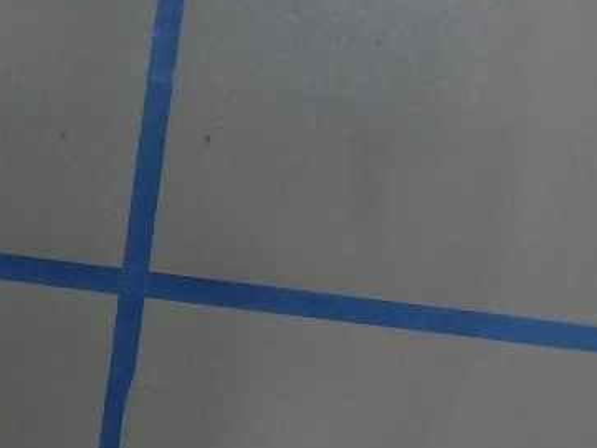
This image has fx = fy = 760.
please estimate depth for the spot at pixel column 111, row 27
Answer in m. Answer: I'd say 0.287 m.
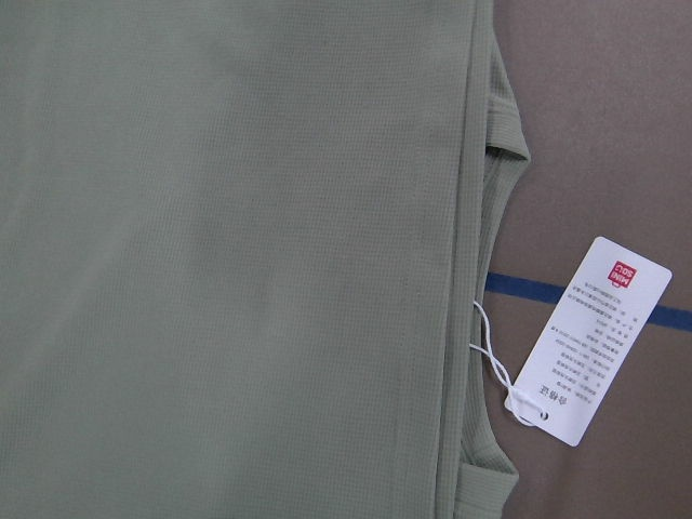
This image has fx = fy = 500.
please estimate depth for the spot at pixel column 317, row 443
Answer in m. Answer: I'd say 0.261 m.
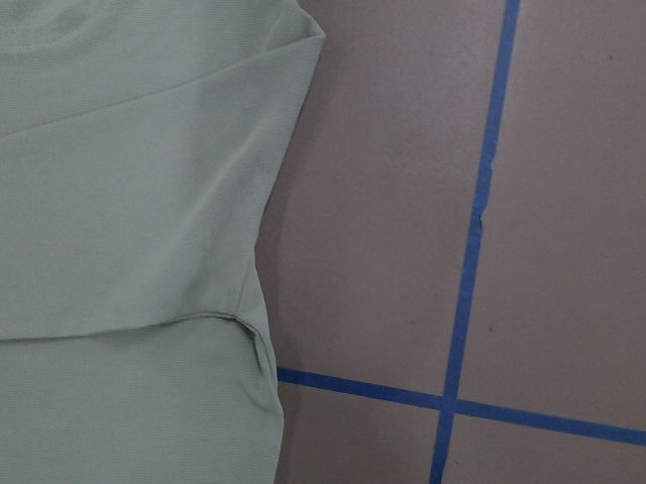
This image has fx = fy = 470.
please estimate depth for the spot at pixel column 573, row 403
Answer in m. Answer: I'd say 0.321 m.
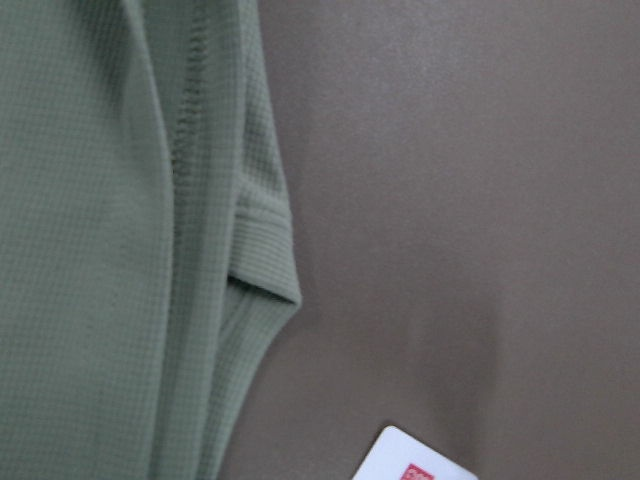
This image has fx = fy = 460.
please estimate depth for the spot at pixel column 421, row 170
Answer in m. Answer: I'd say 0.159 m.
